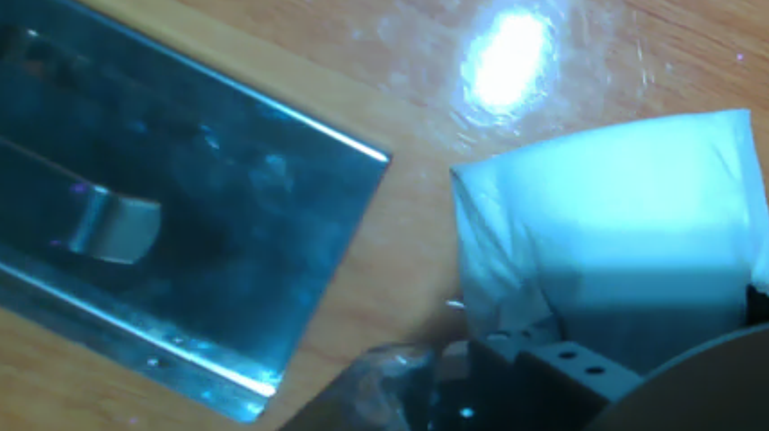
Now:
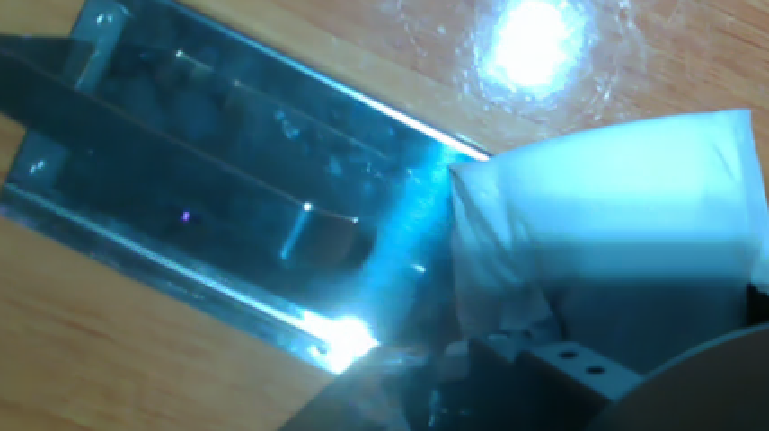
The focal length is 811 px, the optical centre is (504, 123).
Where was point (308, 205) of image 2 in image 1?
[100, 188]
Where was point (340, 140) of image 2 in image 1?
[186, 124]
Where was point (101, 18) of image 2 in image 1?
out of view
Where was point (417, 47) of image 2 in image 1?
[279, 18]
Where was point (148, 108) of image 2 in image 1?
out of view
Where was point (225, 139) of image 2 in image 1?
[53, 121]
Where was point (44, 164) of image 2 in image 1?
out of view
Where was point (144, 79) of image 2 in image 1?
out of view
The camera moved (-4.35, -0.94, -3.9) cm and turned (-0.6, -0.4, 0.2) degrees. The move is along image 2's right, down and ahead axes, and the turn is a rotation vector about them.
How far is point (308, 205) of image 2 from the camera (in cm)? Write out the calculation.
In image 1: (100, 188)
Lens distortion: small
With the camera's turn undone = (100, 188) rotated by (0.6, 0.4, -0.2) degrees = (108, 181)
Parallax in x = 108 − 308 = -200 px
Pixels from centre = 108 − 504 = -396 px
Depth = (focal length × move right − pixels from centre × move ahead) ÷ parallax = (811 × (-4.35) − (-396) × (-3.9)) ÷ (-200) = (-3527.85 − 1544.4) ÷ (-200) = -5072.25 ÷ (-200) = 25.4 cm
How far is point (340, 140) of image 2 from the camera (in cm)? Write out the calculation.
In image 1: (186, 124)
Lens distortion: small
With the camera's turn undone = (186, 124) rotated by (0.6, 0.4, -0.2) degrees = (192, 117)
Parallax in x = 192 − 340 = -148 px
Pixels from centre = 192 − 504 = -312 px
Depth = (focal length × move right − pixels from centre × move ahead) ÷ parallax = (811 × (-4.35) − (-312) × (-3.9)) ÷ (-148) = (-3527.85 − 1216.8) ÷ (-148) = -4744.65 ÷ (-148) = 32.1 cm
